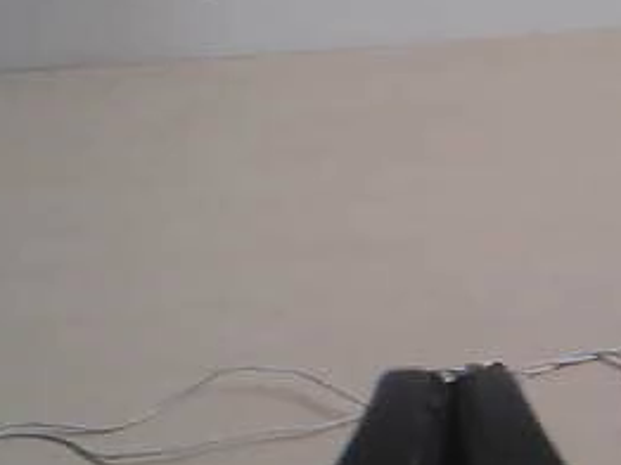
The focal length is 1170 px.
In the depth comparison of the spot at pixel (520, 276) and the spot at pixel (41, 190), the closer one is the spot at pixel (520, 276).
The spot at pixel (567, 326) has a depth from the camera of 46.1 cm.
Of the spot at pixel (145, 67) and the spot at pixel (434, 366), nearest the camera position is the spot at pixel (434, 366).
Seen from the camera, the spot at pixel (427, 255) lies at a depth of 51.5 cm.
